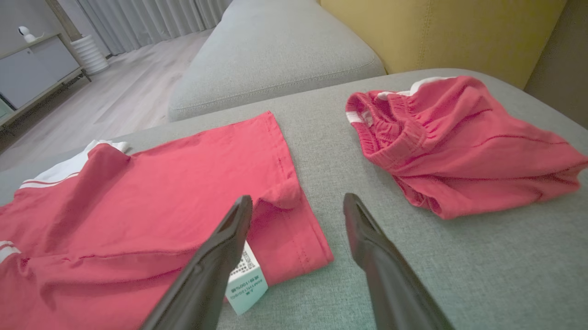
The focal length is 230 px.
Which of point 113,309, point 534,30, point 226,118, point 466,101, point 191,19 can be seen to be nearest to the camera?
point 113,309

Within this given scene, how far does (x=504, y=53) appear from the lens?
436 millimetres

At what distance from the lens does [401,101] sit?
0.215 meters

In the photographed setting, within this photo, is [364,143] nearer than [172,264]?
No

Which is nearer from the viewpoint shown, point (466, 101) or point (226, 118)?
point (466, 101)

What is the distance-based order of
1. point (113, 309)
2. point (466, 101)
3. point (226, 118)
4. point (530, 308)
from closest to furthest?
1. point (530, 308)
2. point (113, 309)
3. point (466, 101)
4. point (226, 118)

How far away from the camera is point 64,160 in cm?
36.4

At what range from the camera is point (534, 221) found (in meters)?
0.161

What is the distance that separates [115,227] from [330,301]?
0.704ft

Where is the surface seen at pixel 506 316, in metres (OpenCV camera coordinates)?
(0.128, 0.080, 0.129)

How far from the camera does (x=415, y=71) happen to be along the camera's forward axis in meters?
0.386

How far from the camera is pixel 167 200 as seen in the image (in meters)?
0.229

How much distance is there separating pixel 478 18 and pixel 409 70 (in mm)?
138

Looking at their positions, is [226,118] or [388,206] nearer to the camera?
[388,206]

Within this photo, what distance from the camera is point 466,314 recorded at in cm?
13.3

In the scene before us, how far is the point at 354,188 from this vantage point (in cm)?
20.4

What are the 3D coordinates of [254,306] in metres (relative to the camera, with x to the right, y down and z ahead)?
(-0.028, 0.085, 0.154)

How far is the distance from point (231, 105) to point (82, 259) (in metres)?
0.425

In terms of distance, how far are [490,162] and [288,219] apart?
0.155m

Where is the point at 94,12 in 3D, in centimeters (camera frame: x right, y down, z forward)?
(-258.7, -222.6, 275.4)

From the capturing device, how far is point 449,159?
172 millimetres

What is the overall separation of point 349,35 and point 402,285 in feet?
2.324

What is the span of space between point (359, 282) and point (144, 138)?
1.228 feet
